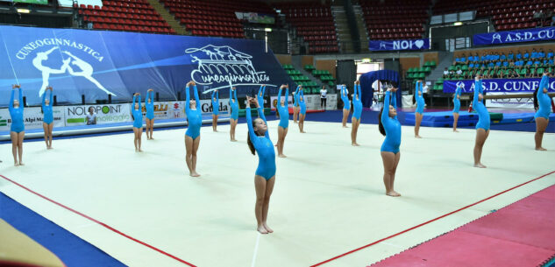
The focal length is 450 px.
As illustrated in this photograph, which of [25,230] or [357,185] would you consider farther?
[357,185]

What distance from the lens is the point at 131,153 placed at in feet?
44.3

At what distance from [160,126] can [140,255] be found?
658 inches

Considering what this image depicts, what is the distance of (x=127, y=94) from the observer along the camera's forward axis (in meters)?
24.0

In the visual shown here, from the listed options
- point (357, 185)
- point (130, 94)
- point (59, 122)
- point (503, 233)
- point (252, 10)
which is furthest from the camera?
point (252, 10)

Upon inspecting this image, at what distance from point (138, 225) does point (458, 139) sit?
1187cm

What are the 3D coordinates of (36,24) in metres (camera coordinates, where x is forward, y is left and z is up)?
(26.05, 13.87, 6.25)

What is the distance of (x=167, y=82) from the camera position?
26.0m

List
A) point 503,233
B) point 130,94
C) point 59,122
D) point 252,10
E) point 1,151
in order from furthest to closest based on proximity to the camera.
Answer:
point 252,10 > point 130,94 > point 59,122 > point 1,151 > point 503,233

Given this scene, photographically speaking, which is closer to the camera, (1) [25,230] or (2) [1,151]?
(1) [25,230]

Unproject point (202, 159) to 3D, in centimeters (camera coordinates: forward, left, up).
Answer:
(1210, 201, -70)

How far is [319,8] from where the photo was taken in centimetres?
4122

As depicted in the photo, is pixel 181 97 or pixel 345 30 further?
pixel 345 30

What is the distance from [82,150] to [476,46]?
2709 cm

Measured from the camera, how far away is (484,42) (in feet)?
100

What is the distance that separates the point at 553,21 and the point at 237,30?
21.5 metres

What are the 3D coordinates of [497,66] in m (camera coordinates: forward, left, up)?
(28.80, -13.99, 4.24)

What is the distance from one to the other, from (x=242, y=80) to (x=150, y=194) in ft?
70.2

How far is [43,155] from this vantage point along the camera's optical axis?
1335 cm

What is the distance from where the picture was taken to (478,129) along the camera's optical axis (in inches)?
393

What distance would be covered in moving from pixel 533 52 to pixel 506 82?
9.95ft

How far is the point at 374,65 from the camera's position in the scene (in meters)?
39.5

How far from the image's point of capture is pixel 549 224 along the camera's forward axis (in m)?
5.95
